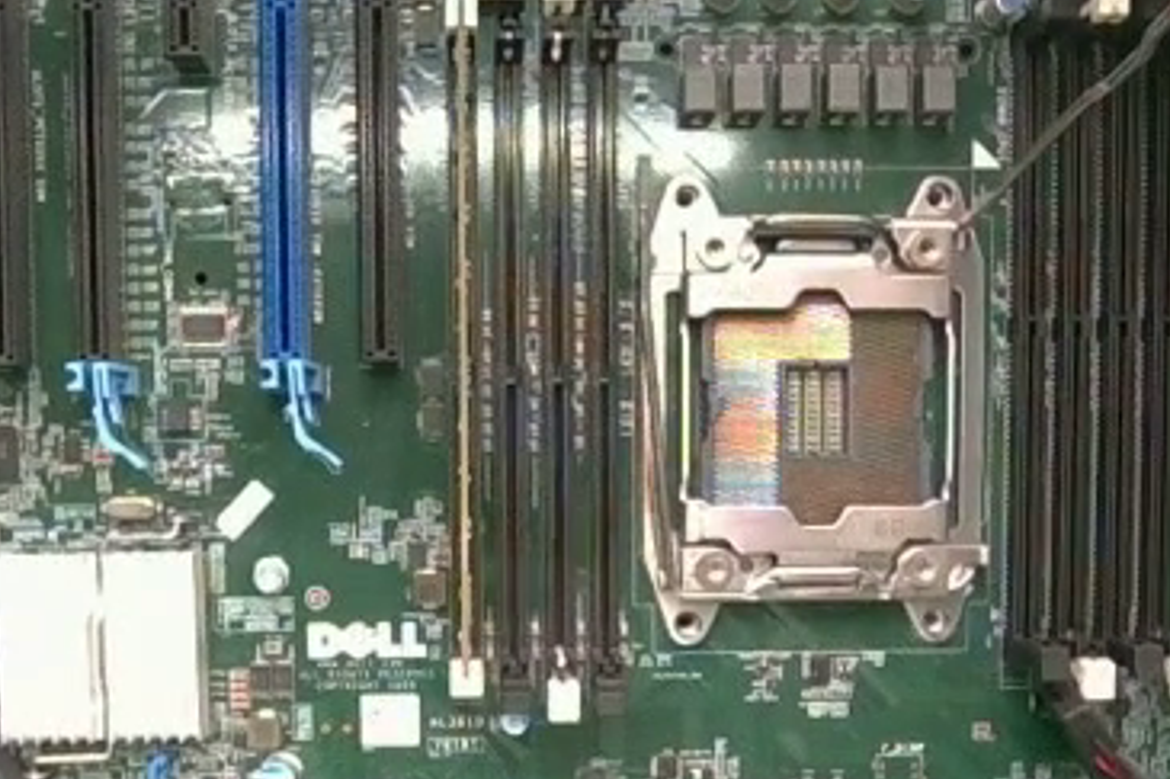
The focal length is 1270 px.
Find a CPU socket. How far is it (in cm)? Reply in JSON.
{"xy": [809, 341], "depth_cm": 28.0}
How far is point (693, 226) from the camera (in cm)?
27.9
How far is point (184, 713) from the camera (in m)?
0.278
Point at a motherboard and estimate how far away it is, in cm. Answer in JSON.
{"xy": [568, 469], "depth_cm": 28.2}
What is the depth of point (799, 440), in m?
0.282
